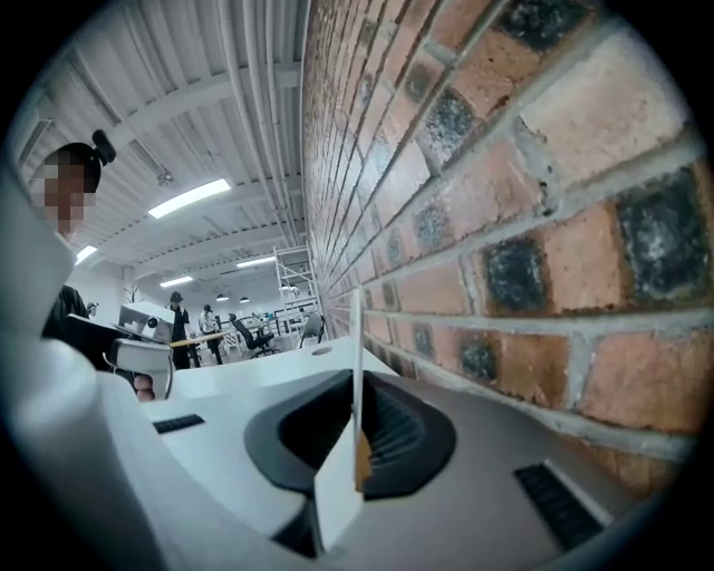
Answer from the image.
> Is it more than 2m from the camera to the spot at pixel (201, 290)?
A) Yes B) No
A
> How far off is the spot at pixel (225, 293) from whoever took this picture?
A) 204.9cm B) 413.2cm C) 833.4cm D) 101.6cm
B
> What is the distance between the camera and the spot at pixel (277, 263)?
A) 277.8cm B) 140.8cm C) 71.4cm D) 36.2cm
A
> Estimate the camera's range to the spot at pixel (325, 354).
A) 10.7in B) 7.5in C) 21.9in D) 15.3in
D
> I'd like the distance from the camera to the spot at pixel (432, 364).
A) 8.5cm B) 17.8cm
B
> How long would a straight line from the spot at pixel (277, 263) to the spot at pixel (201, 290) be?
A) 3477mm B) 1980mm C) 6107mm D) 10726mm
A
